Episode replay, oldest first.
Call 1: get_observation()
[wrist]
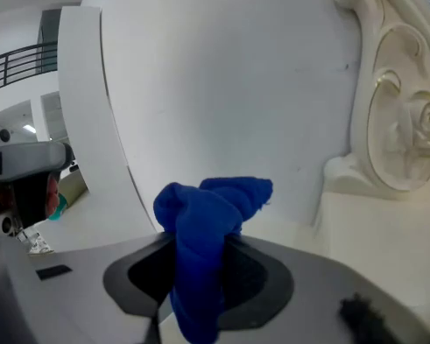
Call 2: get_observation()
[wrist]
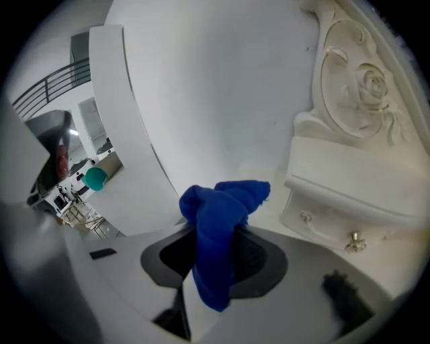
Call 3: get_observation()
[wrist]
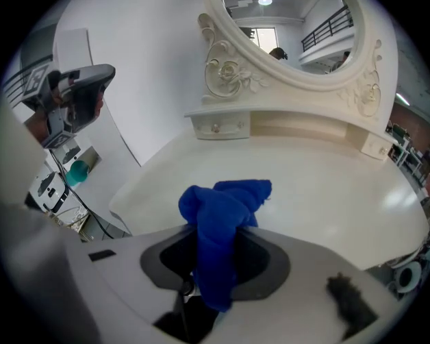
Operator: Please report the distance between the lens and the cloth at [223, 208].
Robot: roughly 88 millimetres
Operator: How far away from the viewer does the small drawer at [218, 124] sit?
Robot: roughly 267 millimetres
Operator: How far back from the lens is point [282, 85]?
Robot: roughly 223 millimetres
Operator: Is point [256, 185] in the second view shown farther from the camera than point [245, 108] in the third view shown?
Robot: no
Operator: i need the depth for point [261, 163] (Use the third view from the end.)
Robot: roughly 227 millimetres
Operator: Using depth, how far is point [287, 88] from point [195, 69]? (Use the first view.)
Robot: roughly 174 millimetres
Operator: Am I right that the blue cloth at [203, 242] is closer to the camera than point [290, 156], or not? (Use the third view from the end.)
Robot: yes
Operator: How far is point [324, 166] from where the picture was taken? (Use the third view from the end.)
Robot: roughly 166 millimetres
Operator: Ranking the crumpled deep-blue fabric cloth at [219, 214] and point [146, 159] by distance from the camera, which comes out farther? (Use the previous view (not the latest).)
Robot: point [146, 159]
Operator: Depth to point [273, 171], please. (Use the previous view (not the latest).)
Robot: roughly 226 millimetres
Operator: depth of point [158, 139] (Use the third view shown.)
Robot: roughly 597 millimetres
